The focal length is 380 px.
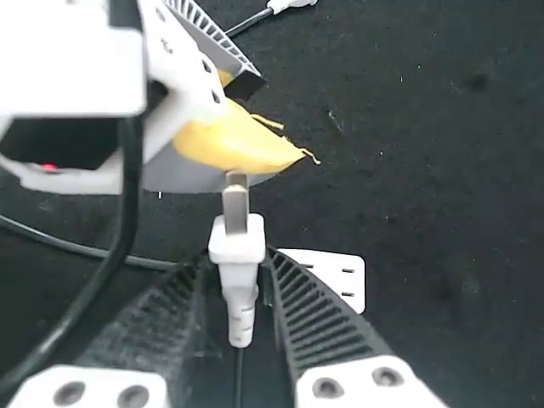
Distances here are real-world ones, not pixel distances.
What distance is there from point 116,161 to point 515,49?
32.6 centimetres

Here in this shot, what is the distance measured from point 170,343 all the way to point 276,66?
0.694ft

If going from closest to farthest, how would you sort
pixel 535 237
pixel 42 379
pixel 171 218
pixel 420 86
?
pixel 42 379 < pixel 171 218 < pixel 535 237 < pixel 420 86

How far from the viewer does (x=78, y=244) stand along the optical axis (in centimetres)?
20.0

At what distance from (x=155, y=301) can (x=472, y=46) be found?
0.30 metres

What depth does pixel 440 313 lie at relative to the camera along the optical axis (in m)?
0.22

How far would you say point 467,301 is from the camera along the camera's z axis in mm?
221

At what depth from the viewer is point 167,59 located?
0.08 meters

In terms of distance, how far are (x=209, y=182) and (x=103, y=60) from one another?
46 mm

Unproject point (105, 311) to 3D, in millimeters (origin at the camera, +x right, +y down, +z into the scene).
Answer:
(-80, 56, 191)

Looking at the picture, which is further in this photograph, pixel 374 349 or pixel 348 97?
pixel 348 97

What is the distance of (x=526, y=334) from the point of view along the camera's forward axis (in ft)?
0.72

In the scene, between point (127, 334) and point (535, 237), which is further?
point (535, 237)

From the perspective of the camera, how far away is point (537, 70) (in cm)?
29.4

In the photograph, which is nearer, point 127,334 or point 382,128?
point 127,334

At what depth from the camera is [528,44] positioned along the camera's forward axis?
0.30 meters

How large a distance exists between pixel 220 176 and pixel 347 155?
0.15 m

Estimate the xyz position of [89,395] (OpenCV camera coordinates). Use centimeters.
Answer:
(-3.2, 3.5, 6.9)

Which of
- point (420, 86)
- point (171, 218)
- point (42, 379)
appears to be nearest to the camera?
point (42, 379)

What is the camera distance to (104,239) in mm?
203

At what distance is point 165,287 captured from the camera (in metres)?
0.10

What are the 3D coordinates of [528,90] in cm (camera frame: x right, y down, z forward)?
(19.2, -7.9, 28.5)

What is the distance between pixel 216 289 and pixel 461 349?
0.531ft
